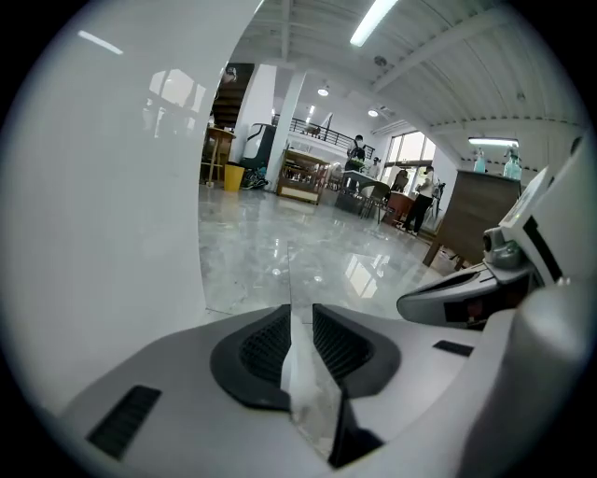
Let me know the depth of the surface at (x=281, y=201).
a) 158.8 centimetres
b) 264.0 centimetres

a)

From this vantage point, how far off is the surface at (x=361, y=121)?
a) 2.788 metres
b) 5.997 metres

b)

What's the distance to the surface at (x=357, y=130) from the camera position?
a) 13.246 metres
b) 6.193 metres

b)

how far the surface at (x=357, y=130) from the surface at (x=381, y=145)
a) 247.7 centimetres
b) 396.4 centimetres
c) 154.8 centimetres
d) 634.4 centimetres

c)

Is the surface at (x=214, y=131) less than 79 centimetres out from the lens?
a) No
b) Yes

a)

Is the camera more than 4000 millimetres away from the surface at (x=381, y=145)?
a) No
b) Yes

b)

